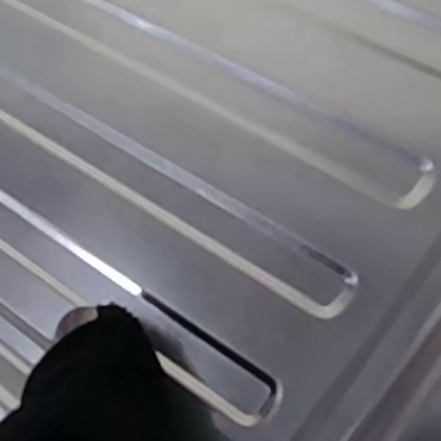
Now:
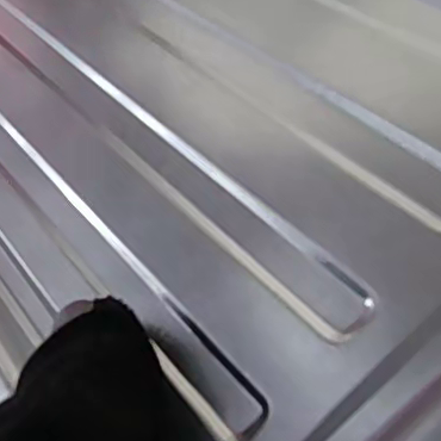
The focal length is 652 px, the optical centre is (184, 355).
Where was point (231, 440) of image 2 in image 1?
moved
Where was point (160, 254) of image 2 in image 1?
moved
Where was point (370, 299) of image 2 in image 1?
moved
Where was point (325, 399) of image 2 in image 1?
moved
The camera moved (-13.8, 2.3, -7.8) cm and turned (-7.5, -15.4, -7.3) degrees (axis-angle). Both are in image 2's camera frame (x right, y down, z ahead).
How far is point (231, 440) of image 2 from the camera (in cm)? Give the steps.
Match in image 1: it moved, so can't triangulate
Depth by eye: about 11.8 cm
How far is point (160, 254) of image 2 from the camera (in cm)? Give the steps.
Match in image 1: it moved, so can't triangulate
Depth by eye: about 13.9 cm
